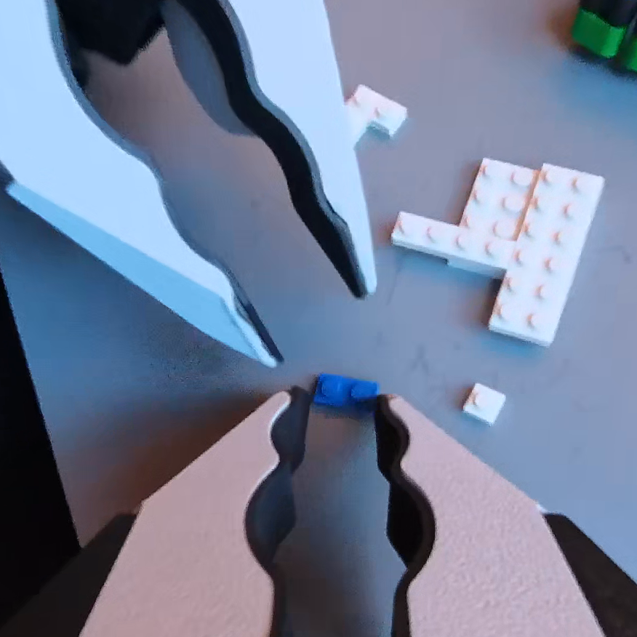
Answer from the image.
Does the camera see the point at (597, 313) from a shorter distance than the point at (15, 35)? Write 1 for yes and 0 for no.
=> 0
Compute the depth of the point at (259, 249) in camera coordinates.
=> Approximately 180 mm
Distance of the point at (165, 254) from the lens?
=> Approximately 130 mm
depth from camera for the point at (171, 393)
=> Approximately 165 mm
The point at (372, 578) vs the point at (47, 558): is the first one nearer the camera? Write 1 for yes and 0 for no.
=> 1
Compute the norm of the vector from the point at (15, 35) to the point at (597, 313).
=> Approximately 139 mm
